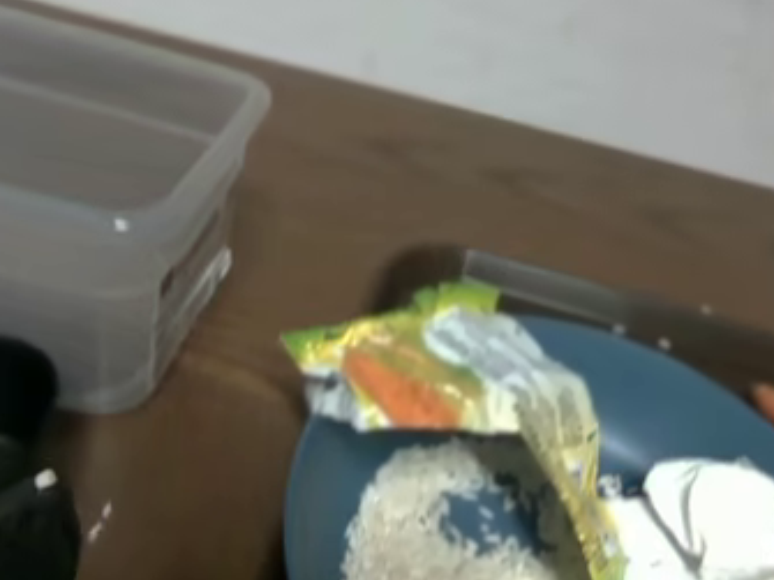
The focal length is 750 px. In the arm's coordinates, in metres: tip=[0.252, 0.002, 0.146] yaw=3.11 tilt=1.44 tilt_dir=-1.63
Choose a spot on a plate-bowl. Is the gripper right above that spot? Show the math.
Plate-bowl: pixel (382, 456)
Going straight down, the gripper lands: below the image
Error right in the image ≈ 0.017 m
Error up in the image ≈ 0.130 m
Image right, in the arm's axes = (cos(yaw), sin(yaw)) = (cos(3.11), sin(3.11)) = (-1.000, 0.032)
Image up, in the arm's axes = (-sin(yaw), cos(yaw)) = (-0.032, -1.000)
Move = error right · image right + error up · image up = 0.017 · (-1.000, 0.032) + 0.130 · (-0.032, -1.000) = (-0.021, -0.129) m
Goal = tip + move = (0.252, 0.002) + (-0.021, -0.129) = (0.231, -0.127) m
Distance to move = √((-0.021)² + (-0.129)²) = 0.131 m
Lined up (within 0.02 m)? 0.131 ≥ 0.02, so no
